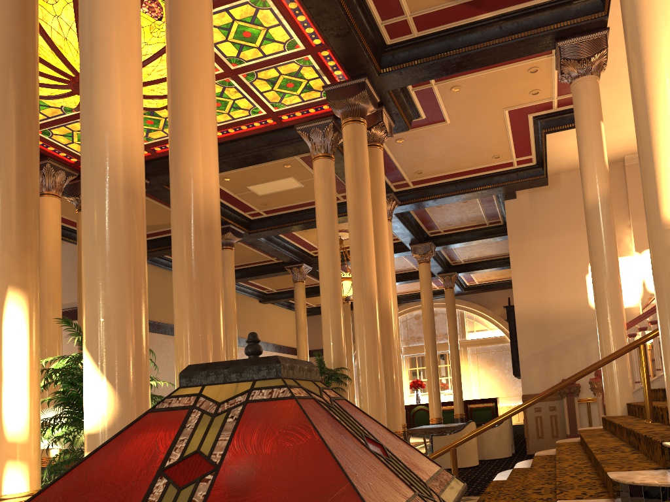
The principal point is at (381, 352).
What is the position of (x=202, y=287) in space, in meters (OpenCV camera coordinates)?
(-1.26, -0.46, 4.01)

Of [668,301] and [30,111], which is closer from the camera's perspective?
[668,301]

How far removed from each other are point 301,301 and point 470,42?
10713mm

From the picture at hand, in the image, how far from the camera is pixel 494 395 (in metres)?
24.0

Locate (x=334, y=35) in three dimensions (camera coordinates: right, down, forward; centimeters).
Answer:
(-62, -392, 704)

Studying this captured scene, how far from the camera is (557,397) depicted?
12.6 meters

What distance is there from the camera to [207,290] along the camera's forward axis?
13.2 feet

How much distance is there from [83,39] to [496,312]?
22.0 metres

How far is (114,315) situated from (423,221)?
12.8 meters

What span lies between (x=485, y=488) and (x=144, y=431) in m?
8.20

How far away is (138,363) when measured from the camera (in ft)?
10.6

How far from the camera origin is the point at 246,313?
21.6 m

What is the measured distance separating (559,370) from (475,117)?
5809 mm

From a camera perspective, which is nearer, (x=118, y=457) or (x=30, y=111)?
(x=118, y=457)

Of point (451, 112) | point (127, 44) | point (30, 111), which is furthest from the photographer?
point (451, 112)

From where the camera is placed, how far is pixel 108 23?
3356 millimetres

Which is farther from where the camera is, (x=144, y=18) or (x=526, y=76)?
(x=526, y=76)

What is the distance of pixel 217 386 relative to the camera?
447 mm

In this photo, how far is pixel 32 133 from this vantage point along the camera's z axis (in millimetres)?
3690

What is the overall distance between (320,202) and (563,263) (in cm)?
635

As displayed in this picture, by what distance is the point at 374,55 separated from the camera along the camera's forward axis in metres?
7.66

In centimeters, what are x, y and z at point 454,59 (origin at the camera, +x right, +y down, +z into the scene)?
(96, -398, 773)

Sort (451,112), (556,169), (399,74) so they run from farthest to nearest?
(556,169) → (451,112) → (399,74)
